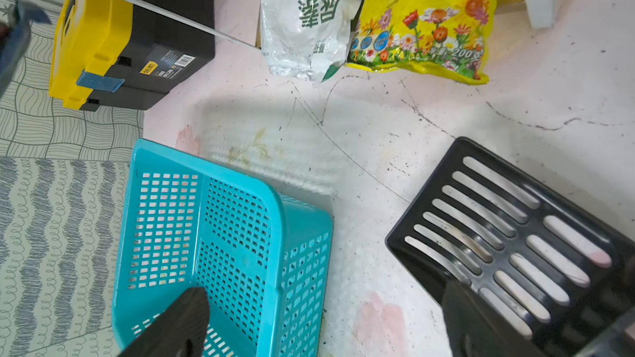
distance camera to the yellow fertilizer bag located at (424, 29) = 18 centimeters
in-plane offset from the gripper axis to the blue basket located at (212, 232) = 18 centimeters to the left, 24 centimeters down
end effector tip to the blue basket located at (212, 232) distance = 41 centimeters
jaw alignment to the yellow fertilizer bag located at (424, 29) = 6 centimeters to the right, 7 centimeters up
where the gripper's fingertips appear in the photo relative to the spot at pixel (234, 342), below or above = above
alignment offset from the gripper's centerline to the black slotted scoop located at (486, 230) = 11 centimeters to the right, 6 centimeters down
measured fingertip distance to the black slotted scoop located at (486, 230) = 15 centimeters
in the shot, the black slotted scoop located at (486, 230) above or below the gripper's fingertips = above
